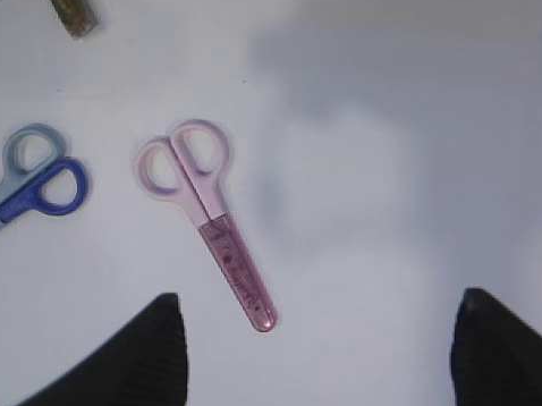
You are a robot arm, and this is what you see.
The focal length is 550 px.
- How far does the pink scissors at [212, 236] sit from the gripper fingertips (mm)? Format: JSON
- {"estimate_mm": 195}
